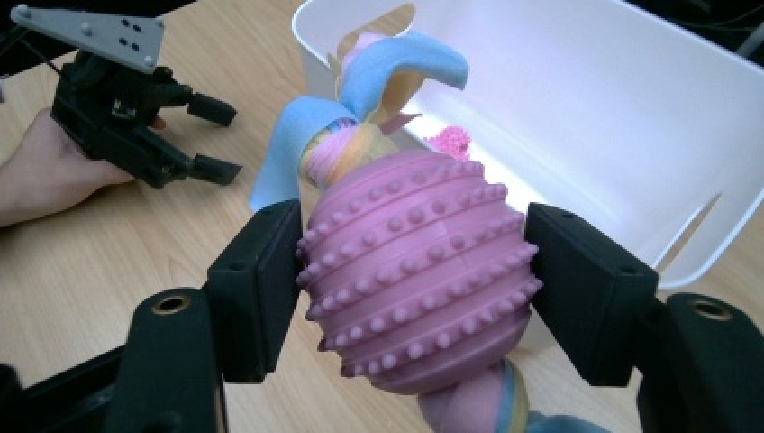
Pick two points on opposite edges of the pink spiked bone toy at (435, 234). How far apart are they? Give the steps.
Actual size ≈ 4.8 cm
Edge pixels: (301, 286), (508, 207)
Size in pixels = √((508 - 301)² + (286 - 207)²) = 222 px
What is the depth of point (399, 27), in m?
0.475
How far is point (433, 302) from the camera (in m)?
0.072
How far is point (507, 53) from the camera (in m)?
0.334
